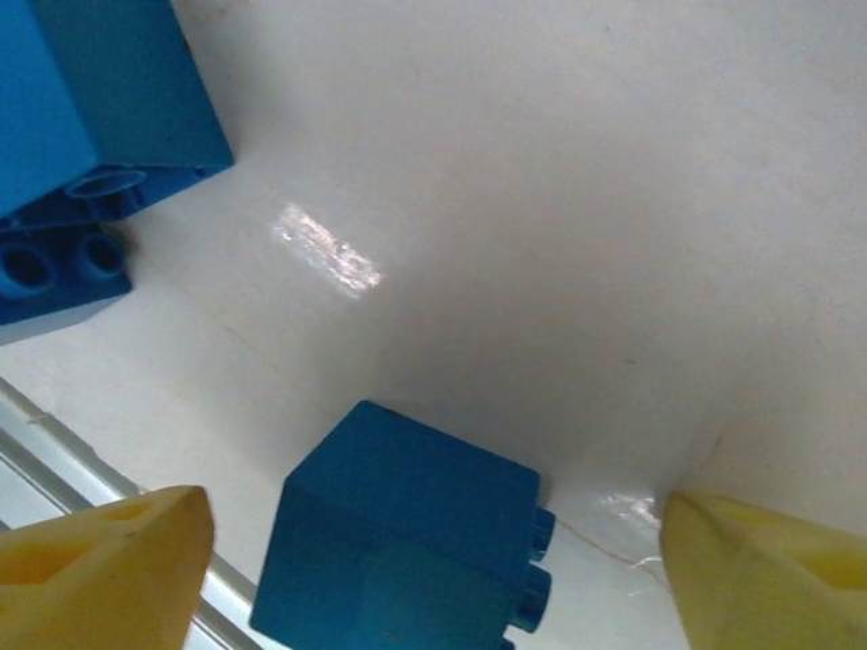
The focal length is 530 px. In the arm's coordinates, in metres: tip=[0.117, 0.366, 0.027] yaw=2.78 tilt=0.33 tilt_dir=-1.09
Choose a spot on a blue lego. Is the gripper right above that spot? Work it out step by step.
Blue lego: pixel (411, 534)
Going straight down, the gripper lands at: (438, 515)
Error right in the picture ≈ -0.001 m
Error up in the picture ≈ 0.007 m (measured parallel to the ground, though from here the point appears below the landing spot)
Picture right, in the arm's axes = (cos(yaw), sin(yaw)) = (cos(2.78), sin(2.78)) = (-0.935, 0.354)
Picture up, in the arm's axes = (-sin(yaw), cos(yaw)) = (-0.354, -0.935)
Move = error right × picture right + error up × picture up = -0.001 × (-0.935, 0.354) + 0.007 × (-0.354, -0.935) = (-0.002, -0.007) m
New position = tip + move = (0.117, 0.366) + (-0.002, -0.007) = (0.115, 0.359) m
Length of the move = √((-0.002)² + (-0.007)²) = 0.007 m
Lined up (within 0.02 m)? 0.007 < 0.02, so yes
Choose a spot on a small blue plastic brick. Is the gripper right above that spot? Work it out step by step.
Small blue plastic brick: pixel (110, 127)
Going straight down, the gripper lands at: (438, 515)
Error right in the picture ≈ -0.047 m
Error up in the picture ≈ 0.065 m
Picture right, in the arm's axes = (cos(yaw), sin(yaw)) = (cos(2.78), sin(2.78)) = (-0.935, 0.354)
Picture up, in the arm's axes = (-sin(yaw), cos(yaw)) = (-0.354, -0.935)
Move = error right × picture right + error up × picture up = -0.047 × (-0.935, 0.354) + 0.065 × (-0.354, -0.935) = (0.021, -0.077) m
New position = tip + move = (0.117, 0.366) + (0.021, -0.077) = (0.138, 0.289) m
Length of the move = √(0.021² + (-0.077)²) = 0.080 m
Lined up (within 0.02 m)? 0.080 ≥ 0.02, so no
